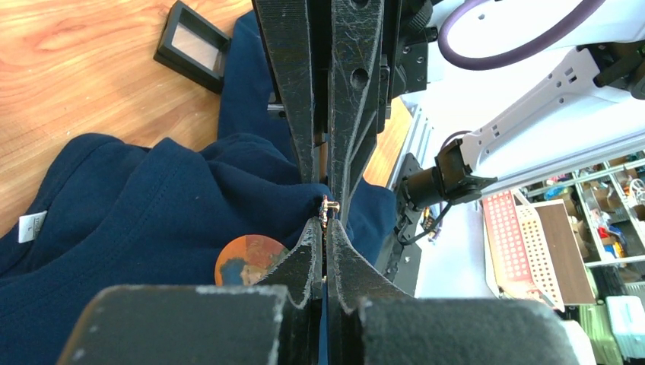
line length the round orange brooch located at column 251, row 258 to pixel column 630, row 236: 492 cm.
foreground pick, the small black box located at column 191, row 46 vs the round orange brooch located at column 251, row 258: The round orange brooch.
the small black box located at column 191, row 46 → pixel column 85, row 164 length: 18 cm.
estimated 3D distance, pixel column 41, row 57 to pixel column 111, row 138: 8 cm.
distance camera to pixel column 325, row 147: 17 cm.
